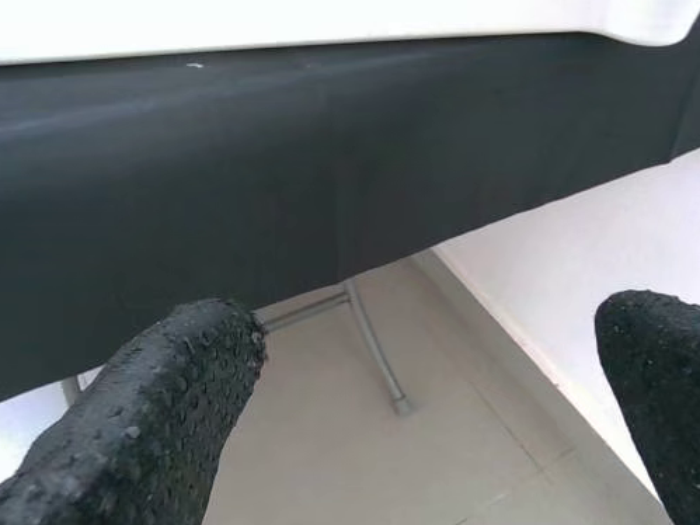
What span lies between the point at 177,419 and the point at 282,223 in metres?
0.164

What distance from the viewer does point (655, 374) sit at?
0.079 meters

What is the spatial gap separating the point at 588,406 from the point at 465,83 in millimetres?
713

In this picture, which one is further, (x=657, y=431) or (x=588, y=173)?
(x=588, y=173)

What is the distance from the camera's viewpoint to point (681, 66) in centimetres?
27.9

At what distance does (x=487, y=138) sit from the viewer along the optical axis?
248mm

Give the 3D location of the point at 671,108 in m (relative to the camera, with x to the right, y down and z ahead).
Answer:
(0.169, -0.081, 0.290)

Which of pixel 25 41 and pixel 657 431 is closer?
pixel 657 431

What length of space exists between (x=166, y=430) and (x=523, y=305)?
0.835 meters

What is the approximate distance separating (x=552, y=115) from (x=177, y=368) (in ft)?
0.763

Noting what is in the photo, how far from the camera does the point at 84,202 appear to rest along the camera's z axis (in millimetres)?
195

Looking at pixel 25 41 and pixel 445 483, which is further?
pixel 445 483

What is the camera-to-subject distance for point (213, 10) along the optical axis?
8.25 inches

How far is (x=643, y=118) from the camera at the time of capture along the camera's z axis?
0.930ft

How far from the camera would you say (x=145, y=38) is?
0.209 metres

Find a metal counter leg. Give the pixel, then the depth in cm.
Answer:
(375, 346), 98.3 cm

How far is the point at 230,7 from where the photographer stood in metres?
0.210

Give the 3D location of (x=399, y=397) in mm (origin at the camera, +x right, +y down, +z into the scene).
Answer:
(82, 224, 936)
